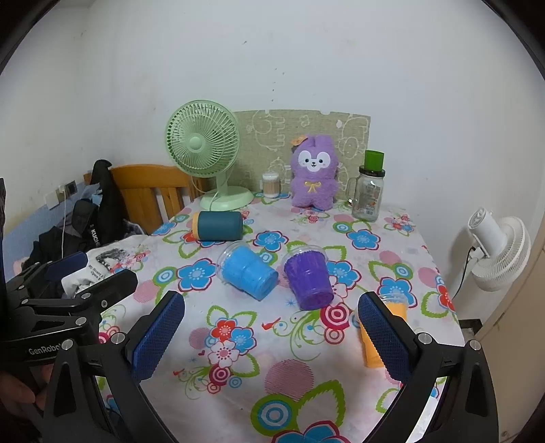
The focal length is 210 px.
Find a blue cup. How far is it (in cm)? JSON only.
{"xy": [241, 266], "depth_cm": 30.8}
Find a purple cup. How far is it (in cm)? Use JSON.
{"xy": [305, 263], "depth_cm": 30.3}
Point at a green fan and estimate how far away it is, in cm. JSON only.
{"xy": [203, 136], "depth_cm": 46.2}
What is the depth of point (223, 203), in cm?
61.8
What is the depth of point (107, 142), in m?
0.77
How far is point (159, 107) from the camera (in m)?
0.64
